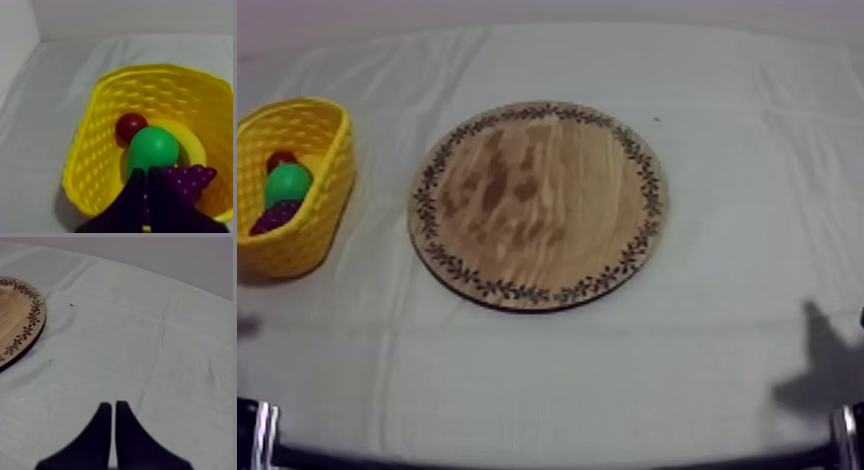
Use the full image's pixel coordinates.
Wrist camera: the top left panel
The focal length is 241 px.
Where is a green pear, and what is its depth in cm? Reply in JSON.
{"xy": [152, 148], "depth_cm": 30.3}
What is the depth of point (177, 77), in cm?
34.9
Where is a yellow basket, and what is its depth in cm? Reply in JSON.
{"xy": [218, 124], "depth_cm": 32.3}
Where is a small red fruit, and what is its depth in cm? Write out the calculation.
Pixel: (130, 126)
Opposite edges: (118, 137), (141, 115)
Span in the image = √((141 - 118)² + (137 - 115)²) = 32 px
Actual span ≈ 4.7 cm
Distance from the camera = focal length × actual span / span in the image = 241 × 4.7 / 32 = 35.4 cm
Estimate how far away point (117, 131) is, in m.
0.364
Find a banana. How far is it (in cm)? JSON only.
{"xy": [193, 142], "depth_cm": 34.8}
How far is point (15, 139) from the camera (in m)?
0.420
